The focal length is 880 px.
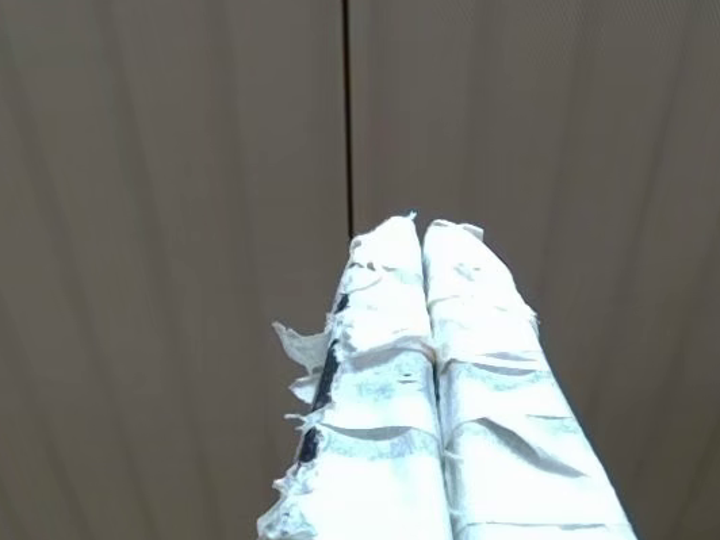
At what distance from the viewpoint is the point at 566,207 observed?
0.456 m

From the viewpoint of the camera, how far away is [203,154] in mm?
415

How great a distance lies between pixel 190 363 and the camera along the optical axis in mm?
511

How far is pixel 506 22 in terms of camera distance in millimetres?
384

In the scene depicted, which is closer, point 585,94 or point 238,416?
point 585,94

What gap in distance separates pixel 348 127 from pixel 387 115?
0.76 inches

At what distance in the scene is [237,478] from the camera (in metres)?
0.594

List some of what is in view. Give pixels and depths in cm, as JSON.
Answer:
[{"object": "shut doors", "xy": [22, 146], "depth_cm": 40.6}]

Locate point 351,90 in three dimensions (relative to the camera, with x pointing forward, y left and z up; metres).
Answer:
(0.400, 0.004, 0.080)

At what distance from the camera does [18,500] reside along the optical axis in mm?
596

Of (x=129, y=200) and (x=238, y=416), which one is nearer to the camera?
(x=129, y=200)

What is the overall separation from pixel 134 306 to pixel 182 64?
0.150 m

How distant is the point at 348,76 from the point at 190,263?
13.4 cm

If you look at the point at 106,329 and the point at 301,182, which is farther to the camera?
the point at 106,329

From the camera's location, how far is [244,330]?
1.631ft

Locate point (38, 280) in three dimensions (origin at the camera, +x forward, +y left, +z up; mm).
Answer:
(461, 168, -6)

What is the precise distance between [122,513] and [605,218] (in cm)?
38.4

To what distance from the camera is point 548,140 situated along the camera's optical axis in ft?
1.404
